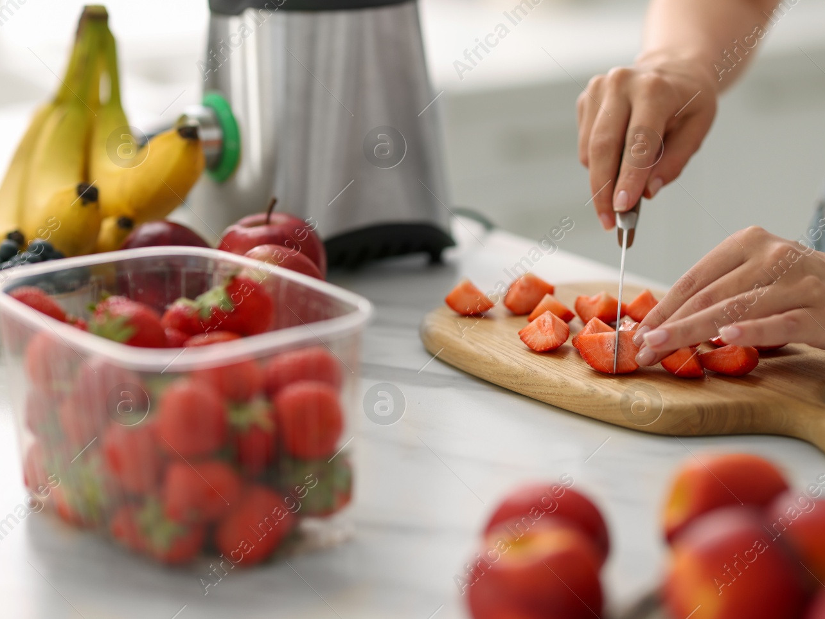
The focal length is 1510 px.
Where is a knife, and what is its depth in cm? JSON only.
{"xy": [624, 242], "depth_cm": 90.2}
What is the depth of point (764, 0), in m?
1.132
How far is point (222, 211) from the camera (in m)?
1.039
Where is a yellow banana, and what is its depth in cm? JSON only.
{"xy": [65, 143], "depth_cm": 100.8}
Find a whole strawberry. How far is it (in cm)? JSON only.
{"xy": [223, 310], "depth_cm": 75.5}
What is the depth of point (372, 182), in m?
1.033
